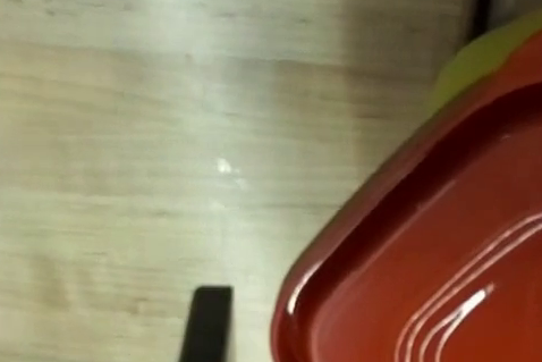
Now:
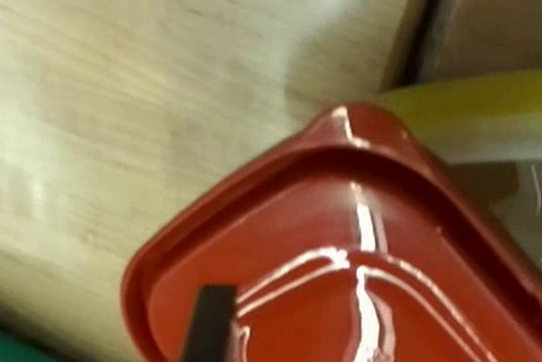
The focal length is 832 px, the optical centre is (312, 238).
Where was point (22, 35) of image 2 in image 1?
[17, 99]
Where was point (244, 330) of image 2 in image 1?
[446, 338]
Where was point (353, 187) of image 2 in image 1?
out of view
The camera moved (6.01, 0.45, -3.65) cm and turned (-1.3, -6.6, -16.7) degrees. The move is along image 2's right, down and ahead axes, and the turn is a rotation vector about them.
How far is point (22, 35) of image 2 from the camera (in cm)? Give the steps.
Match in image 1: (17, 99)
Lens distortion: small
With the camera's turn undone = (17, 99) rotated by (1.3, 6.6, 16.7) degrees = (172, 21)
Disparity in x = 172 − 22 = 150 px
Pixels from centre = 172 − 312 = -140 px
Depth = (focal length × move right − pixels from centre × move ahead) / disparity = (832 × 6.01 − (-140) × (-3.65)) / 150 = (5000.32 − 511) / 150 = 4489.32 / 150 = 29.9 cm
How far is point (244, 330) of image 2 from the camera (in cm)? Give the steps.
Match in image 1: (446, 338)
Lens distortion: small
With the camera's turn undone = (446, 338) rotated by (1.3, 6.6, 16.7) degrees = (512, 370)
Disparity in x = 512 − 244 = 268 px
Pixels from centre = 512 − 312 = 200 px
Depth = (focal length × move right − pixels from centre × move ahead) / disparity = (832 × 6.01 − 200 × (-3.65)) / 268 = (5000.32 − (-730)) / 268 = 5730.32 / 268 = 21.4 cm
